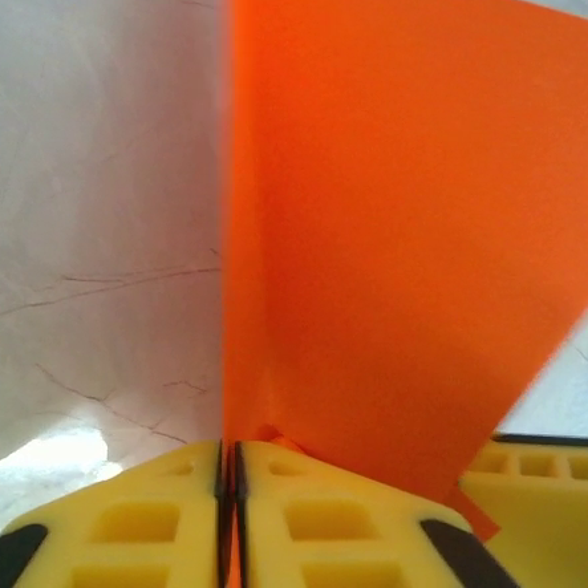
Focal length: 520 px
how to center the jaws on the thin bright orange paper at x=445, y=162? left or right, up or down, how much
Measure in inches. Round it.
Right: 2 inches, up: 2 inches

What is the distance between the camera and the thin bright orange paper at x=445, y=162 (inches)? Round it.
4 inches

